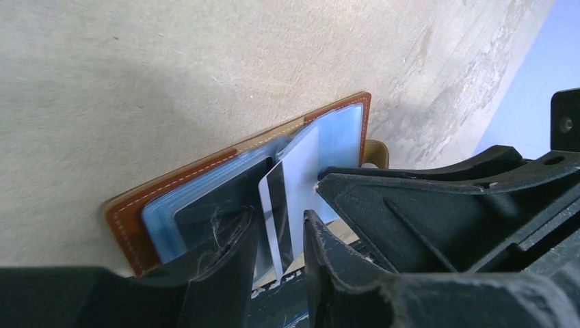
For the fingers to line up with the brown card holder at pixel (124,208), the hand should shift 2.2 inches left.
